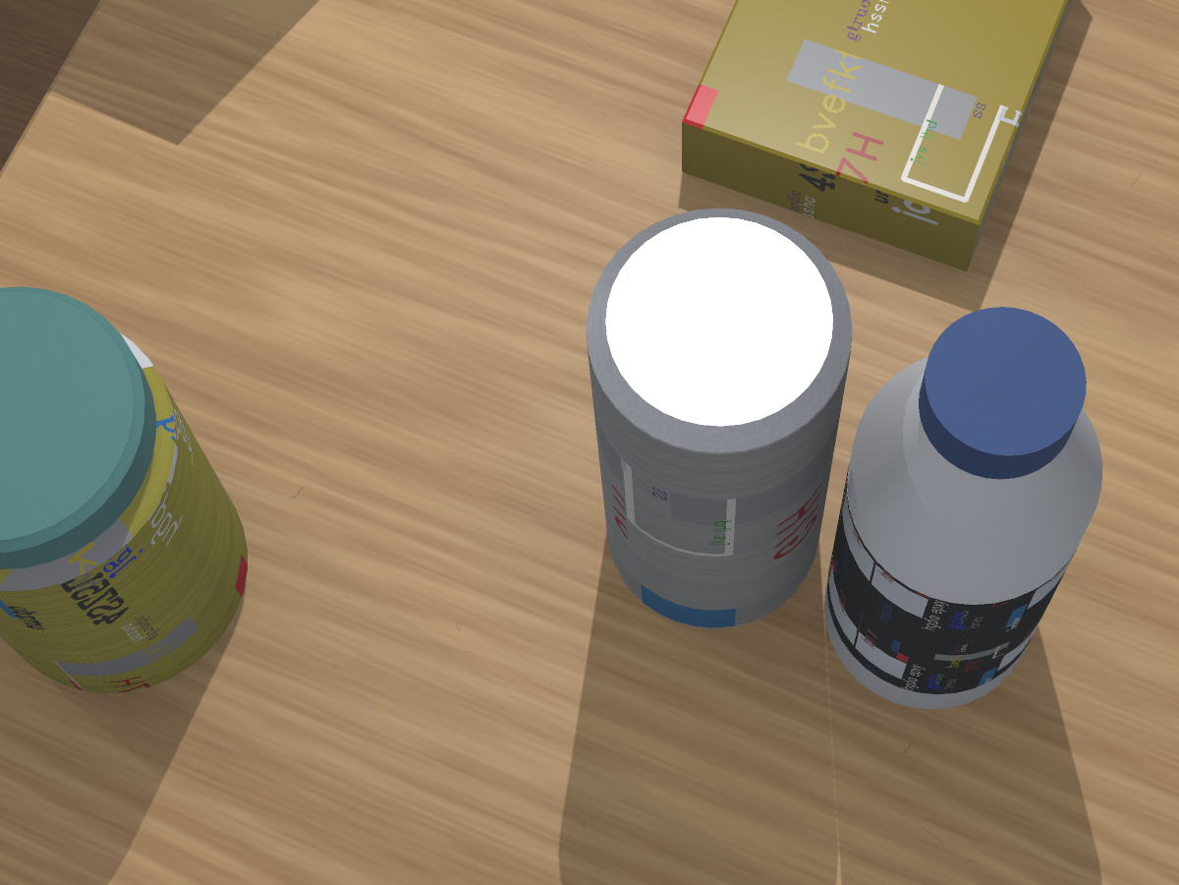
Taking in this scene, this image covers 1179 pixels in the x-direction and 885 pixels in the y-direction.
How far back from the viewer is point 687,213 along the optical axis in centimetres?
47.1

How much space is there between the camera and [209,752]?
1.869 ft

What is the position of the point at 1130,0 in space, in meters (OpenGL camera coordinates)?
(0.148, 0.120, -0.632)

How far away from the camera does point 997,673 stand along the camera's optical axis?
0.55m

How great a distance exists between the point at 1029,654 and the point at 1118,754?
0.03 m

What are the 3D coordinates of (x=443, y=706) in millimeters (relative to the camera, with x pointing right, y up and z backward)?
(-36, -65, -571)

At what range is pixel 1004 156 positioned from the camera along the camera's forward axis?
58.5 cm

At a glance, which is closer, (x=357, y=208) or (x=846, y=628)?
(x=846, y=628)

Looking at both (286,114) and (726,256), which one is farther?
(286,114)

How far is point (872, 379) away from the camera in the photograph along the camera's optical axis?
0.60 meters

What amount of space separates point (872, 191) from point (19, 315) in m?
0.22

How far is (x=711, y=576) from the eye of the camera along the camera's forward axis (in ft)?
1.74

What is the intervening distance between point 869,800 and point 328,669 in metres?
0.14

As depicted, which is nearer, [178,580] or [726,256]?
[726,256]

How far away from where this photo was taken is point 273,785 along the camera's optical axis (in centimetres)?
56.6

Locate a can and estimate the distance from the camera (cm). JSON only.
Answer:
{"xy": [716, 410], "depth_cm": 45.2}

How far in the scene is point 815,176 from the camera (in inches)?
23.24

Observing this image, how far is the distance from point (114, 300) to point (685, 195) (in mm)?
154
